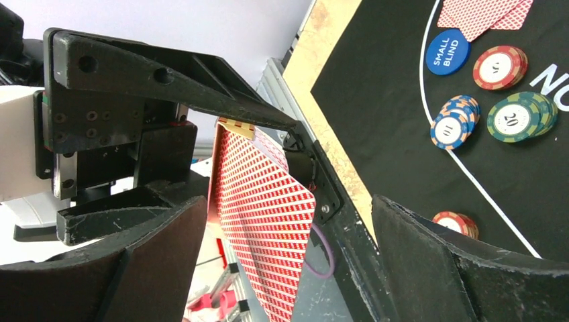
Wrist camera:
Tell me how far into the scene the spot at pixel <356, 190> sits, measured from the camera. roughly 45 centimeters
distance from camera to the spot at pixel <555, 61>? roughly 25 centimeters
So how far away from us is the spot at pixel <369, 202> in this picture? roughly 43 centimeters
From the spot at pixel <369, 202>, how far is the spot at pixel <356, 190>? roughly 3 centimeters
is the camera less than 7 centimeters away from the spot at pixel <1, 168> no
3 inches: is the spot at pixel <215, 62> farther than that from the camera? yes
